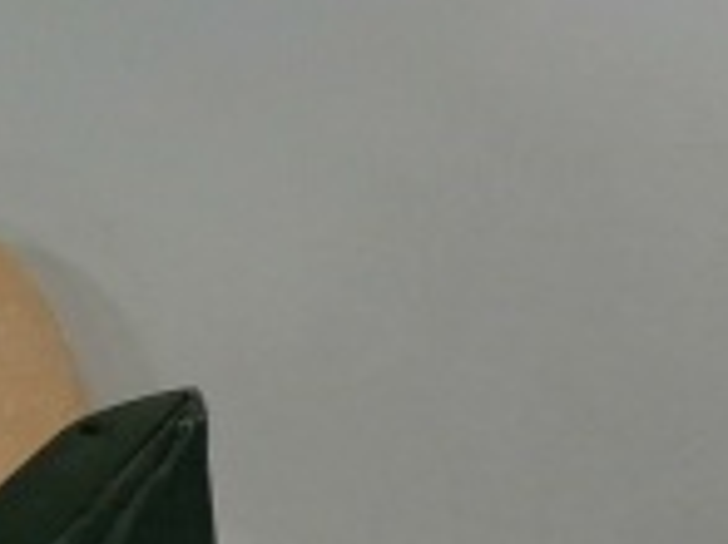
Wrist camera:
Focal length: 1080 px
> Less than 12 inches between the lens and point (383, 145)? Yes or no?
yes
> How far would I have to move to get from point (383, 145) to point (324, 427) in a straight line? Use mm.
~69 millimeters
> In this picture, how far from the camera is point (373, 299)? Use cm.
Estimated at 22.0 centimeters.
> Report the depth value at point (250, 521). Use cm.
Somewhere near 19.6 centimeters.
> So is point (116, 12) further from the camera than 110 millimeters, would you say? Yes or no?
yes
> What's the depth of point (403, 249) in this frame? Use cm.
22.7 centimeters or so.
